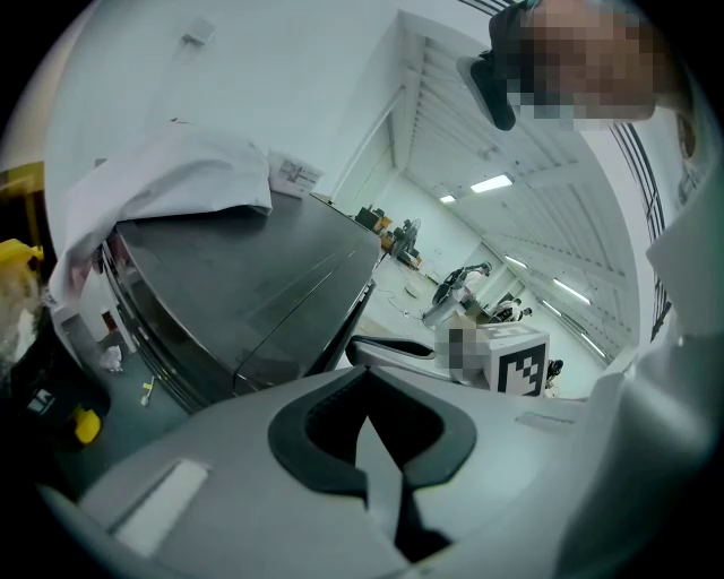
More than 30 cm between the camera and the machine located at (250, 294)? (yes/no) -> No
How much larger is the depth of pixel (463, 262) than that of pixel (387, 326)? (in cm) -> 264
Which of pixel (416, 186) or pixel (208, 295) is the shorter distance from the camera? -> pixel (208, 295)
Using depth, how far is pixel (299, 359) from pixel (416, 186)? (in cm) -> 596
